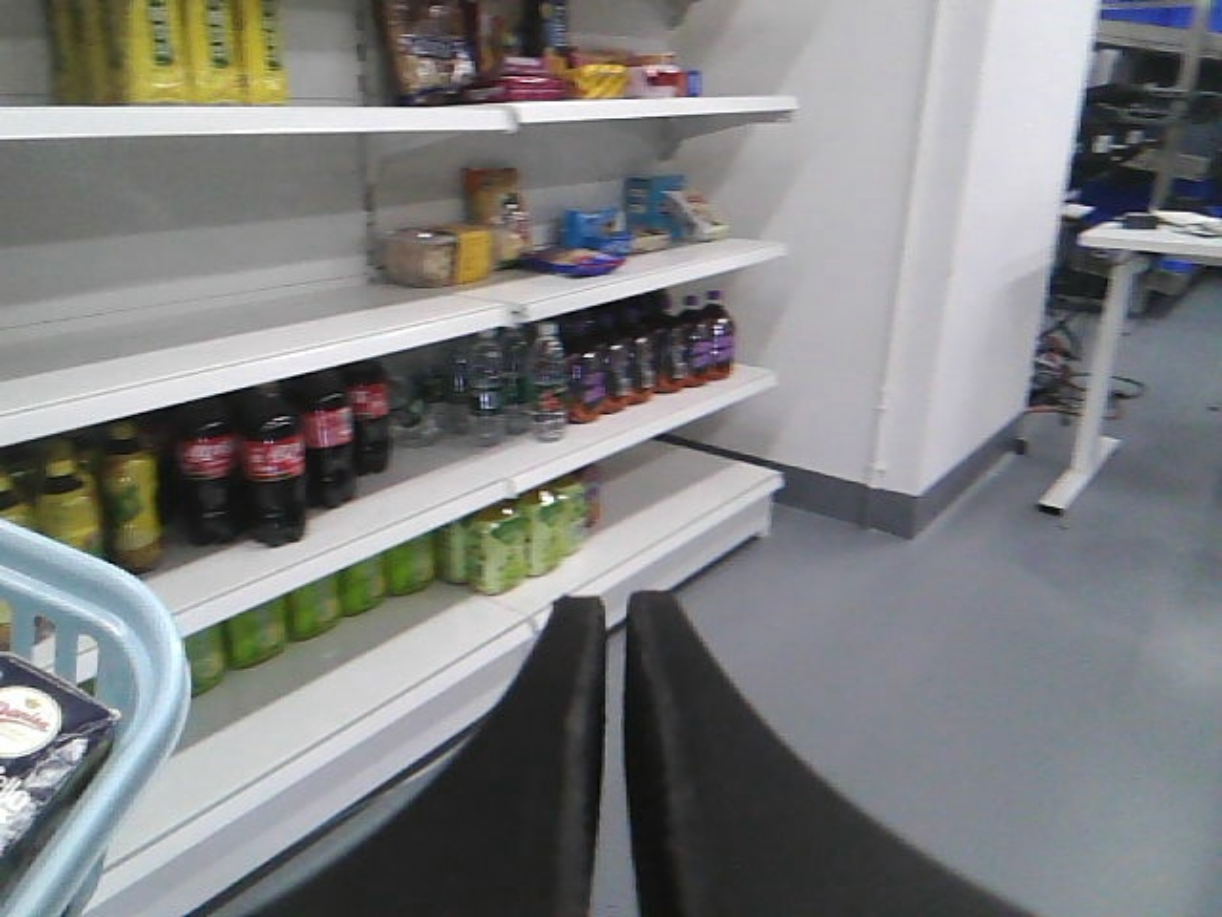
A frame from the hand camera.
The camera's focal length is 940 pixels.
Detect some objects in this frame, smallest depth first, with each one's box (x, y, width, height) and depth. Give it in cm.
1. black packaged item: [0, 653, 118, 247]; 26.7 cm
2. light blue plastic basket: [0, 520, 189, 397]; 30.4 cm
3. yellow bottle: [34, 451, 69, 105]; 109.2 cm
4. yellow bottle: [99, 422, 63, 151]; 118.9 cm
5. dark soda bottle: [174, 397, 68, 147]; 127.7 cm
6. dark soda bottle: [241, 384, 65, 162]; 128.8 cm
7. dark soda bottle: [288, 371, 67, 137]; 141.3 cm
8. green bottle: [223, 596, 63, 73]; 144.2 cm
9. dark soda bottle: [344, 359, 47, 117]; 151.3 cm
10. green bottle: [286, 575, 54, 67]; 152.0 cm
11. green bottle: [338, 556, 48, 61]; 159.1 cm
12. yellow box: [567, 63, 61, 36]; 162.3 cm
13. yellow box: [439, 224, 54, 61]; 164.3 cm
14. green bottle: [384, 533, 51, 63]; 166.8 cm
15. clear plastic bottle: [468, 331, 38, 116]; 170.6 cm
16. clear plastic bottle: [529, 321, 38, 120]; 171.0 cm
17. clear plastic bottle: [500, 327, 31, 109]; 174.7 cm
18. white table: [1039, 222, 183, 292]; 226.6 cm

